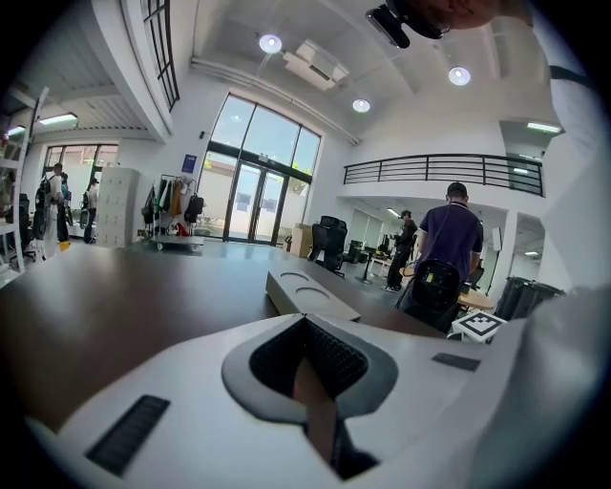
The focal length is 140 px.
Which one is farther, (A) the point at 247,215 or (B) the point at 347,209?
(B) the point at 347,209

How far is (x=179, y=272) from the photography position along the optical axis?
1.204ft

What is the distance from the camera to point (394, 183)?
3.94 metres

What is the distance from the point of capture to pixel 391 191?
4.02m

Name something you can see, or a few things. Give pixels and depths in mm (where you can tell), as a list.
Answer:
- box (310,291): 344 mm
- person (453,240)

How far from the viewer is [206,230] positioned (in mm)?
3751

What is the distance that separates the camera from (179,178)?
8.769ft

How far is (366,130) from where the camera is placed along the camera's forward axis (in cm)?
472.0

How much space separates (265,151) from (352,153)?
359.7 centimetres

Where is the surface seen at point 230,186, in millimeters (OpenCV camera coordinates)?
(-2215, -1693, 3841)

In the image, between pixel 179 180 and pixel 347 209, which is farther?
pixel 347 209

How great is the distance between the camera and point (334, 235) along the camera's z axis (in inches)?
86.84

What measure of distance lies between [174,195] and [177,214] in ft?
1.47

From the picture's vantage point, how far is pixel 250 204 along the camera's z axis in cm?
435.1

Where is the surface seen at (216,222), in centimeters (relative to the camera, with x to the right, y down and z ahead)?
(-263.4, -64.3, 385.7)

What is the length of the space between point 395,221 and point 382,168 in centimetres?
356.5

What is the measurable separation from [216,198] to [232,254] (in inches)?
74.21

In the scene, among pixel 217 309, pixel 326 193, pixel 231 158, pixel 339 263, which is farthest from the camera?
pixel 326 193
